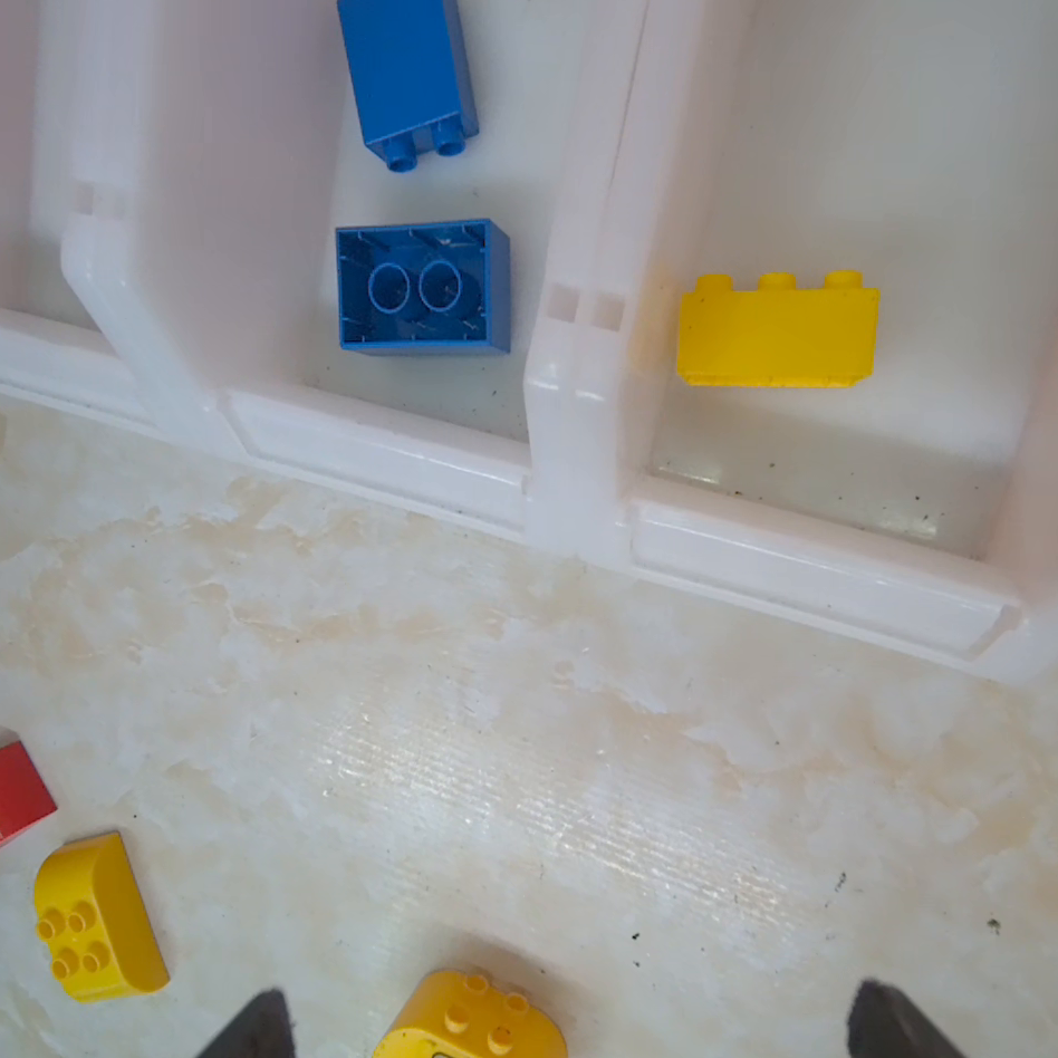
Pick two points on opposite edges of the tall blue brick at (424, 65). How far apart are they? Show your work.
True size ≈ 3.4 cm
Opposite edges: (352, 79), (466, 57)
Apparent size = √((466 - 352)² + (79 - 57)²) = 116 px
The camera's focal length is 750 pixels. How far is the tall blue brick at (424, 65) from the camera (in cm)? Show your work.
Distance = focal length × true size / apparent size = 750 × 3.4 / 116 = 22.0 cm
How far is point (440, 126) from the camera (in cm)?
21.7
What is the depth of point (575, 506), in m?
0.188
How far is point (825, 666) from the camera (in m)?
0.231
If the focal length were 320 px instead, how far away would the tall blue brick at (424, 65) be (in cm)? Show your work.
Distance = focal length × true size / apparent size = 320 × 3.4 / 116 = 9.4 cm
